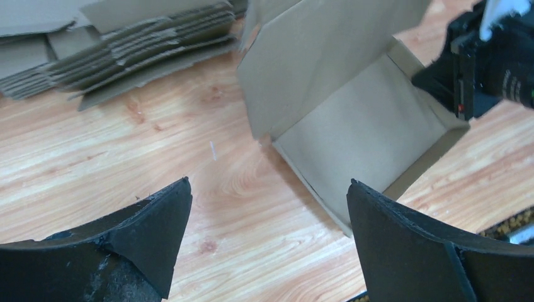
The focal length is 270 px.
After a vertical flip of this frame, where would the thin cardboard at (177, 63) appear: right or left?
A. right
B. left
B.

If the paper box at (354, 126) had to be moved to sit on the centre marker, should it go left or right?
A. left
B. right
A.

